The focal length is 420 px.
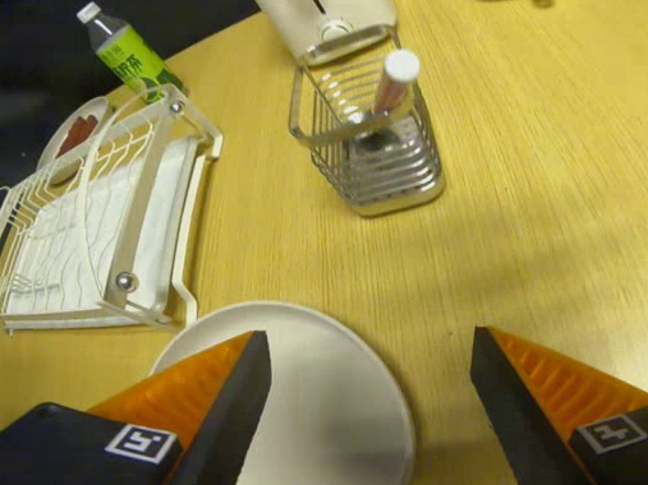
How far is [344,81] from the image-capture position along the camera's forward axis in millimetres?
276

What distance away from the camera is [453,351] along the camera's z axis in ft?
0.679

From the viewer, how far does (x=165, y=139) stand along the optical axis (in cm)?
34.1

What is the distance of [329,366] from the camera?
0.771 feet

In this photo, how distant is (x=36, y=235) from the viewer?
538 mm

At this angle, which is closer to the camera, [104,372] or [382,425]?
[382,425]

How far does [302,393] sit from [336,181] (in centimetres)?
14.8

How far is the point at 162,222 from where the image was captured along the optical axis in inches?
14.89

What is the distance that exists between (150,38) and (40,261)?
20.62 inches

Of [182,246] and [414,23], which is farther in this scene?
[414,23]

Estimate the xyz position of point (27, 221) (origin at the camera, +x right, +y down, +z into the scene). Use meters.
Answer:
(-0.500, -0.013, 0.576)

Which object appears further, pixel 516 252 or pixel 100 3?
pixel 100 3

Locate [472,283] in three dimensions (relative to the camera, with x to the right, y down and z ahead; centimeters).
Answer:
(8.0, 2.8, 21.9)

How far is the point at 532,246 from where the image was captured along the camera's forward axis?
21.0cm

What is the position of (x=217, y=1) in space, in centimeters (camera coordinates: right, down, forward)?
(-21.0, -48.9, 62.7)

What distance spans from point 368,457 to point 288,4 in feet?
1.346

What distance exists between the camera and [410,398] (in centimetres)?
20.6

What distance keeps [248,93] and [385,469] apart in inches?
16.95

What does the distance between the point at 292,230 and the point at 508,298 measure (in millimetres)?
163

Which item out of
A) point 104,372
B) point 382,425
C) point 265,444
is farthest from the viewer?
point 104,372

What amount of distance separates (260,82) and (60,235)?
356 mm

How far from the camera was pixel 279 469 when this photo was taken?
223 millimetres

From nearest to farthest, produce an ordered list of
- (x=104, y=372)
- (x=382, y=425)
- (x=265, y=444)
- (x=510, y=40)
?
(x=382, y=425), (x=265, y=444), (x=510, y=40), (x=104, y=372)
